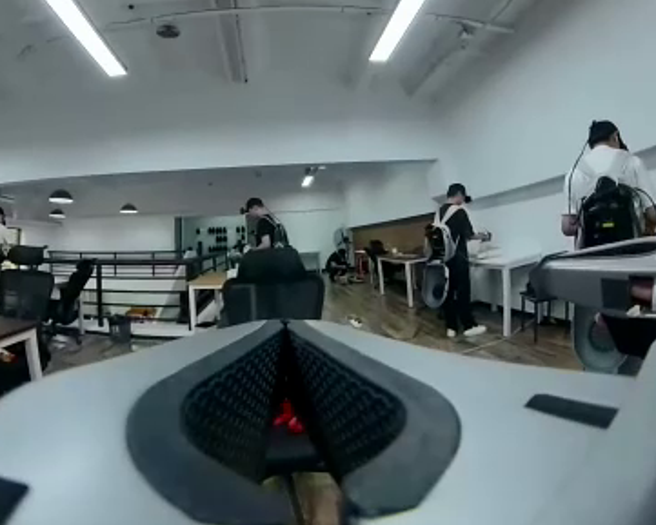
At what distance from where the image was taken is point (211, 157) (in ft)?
10.168

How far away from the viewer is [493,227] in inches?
131.77

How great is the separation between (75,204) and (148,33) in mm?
3835

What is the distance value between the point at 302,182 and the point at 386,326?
129.04 inches

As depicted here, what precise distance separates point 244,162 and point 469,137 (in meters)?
3.009

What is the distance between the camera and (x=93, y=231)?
4.224 metres

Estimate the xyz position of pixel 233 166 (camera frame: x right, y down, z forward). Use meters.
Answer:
(-1.194, -1.188, 3.169)

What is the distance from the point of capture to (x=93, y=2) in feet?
4.321

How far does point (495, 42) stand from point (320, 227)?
4366 millimetres

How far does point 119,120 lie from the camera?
9.034ft

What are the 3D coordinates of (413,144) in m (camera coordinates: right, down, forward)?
(1.263, -1.623, 3.617)

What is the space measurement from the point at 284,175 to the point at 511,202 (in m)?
4.028

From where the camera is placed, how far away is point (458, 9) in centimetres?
203.2

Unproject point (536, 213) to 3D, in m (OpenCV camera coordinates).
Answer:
(2.326, -0.412, 2.708)

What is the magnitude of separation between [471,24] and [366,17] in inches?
43.76

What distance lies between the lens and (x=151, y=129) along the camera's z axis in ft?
9.457

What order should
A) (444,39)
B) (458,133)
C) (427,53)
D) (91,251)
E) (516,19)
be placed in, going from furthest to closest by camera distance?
(91,251) > (458,133) > (427,53) > (444,39) > (516,19)

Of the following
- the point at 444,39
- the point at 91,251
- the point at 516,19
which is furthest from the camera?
the point at 91,251

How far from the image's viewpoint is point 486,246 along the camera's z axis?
11.153ft

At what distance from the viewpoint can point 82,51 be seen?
75.20 inches

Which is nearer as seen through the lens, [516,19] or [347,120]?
[516,19]

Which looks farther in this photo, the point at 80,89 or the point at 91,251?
the point at 91,251
